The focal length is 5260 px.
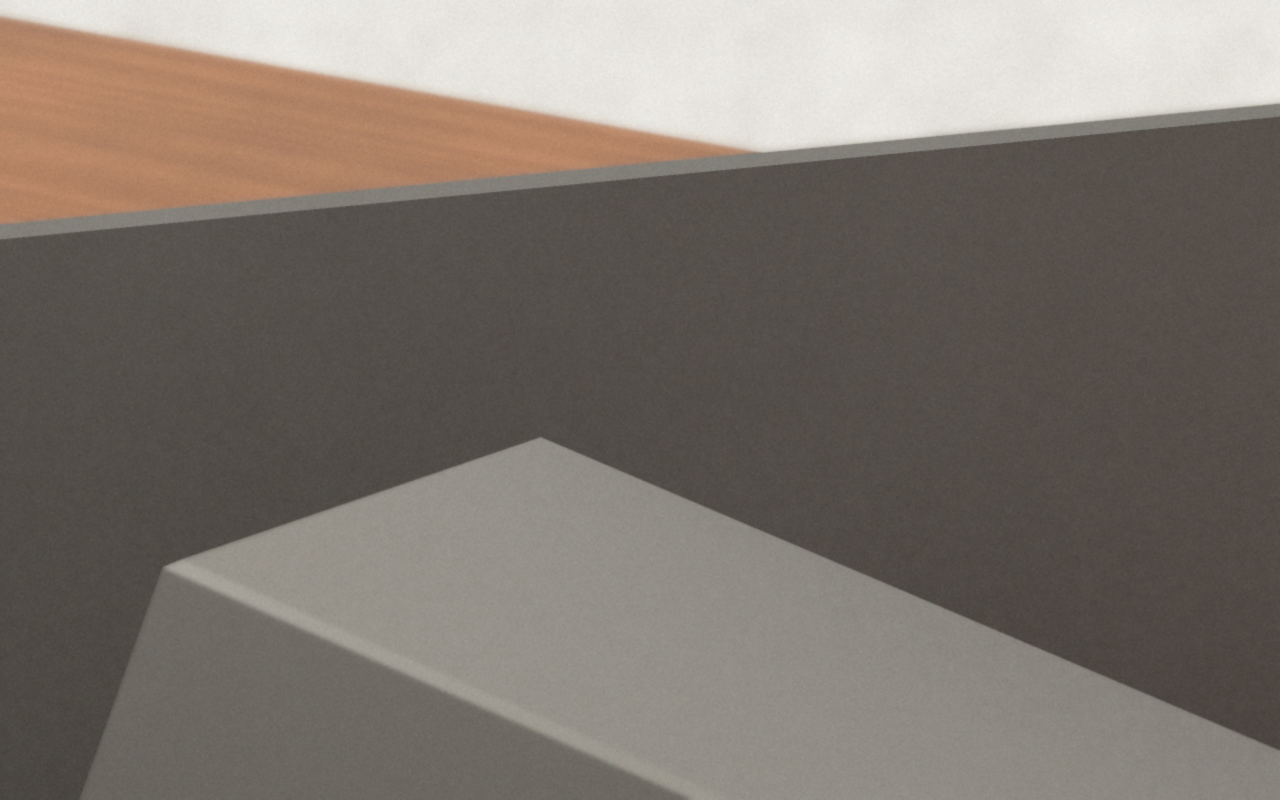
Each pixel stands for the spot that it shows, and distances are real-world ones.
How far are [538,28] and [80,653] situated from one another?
2.392 metres

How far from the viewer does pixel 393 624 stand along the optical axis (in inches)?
13.84

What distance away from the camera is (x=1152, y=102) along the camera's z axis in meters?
2.848

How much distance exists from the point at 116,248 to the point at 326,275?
2.0cm

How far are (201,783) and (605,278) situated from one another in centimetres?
15.2

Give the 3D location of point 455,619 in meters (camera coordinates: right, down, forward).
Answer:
(-0.013, 0.015, 0.359)

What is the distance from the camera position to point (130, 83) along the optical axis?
3.284ft

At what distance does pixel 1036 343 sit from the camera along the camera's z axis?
51.0 cm

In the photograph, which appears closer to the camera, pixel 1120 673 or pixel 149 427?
pixel 149 427

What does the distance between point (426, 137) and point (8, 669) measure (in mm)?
485

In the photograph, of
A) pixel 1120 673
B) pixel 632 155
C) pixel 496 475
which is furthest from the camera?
pixel 632 155

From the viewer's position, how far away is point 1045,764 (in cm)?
38.1

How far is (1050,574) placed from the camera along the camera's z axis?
20.40 inches

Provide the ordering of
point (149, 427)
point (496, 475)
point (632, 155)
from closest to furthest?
point (496, 475)
point (149, 427)
point (632, 155)

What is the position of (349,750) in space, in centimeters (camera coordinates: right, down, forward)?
(-1.9, 2.3, 34.5)

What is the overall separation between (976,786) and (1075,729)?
0.030m

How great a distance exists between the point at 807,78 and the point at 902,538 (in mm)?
2359

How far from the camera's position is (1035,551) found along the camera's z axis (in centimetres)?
51.7

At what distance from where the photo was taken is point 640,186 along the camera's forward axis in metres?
0.491

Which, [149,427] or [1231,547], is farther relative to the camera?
[1231,547]

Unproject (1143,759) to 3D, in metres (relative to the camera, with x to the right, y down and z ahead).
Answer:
(0.038, 0.027, 0.394)

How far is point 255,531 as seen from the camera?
48.8 cm
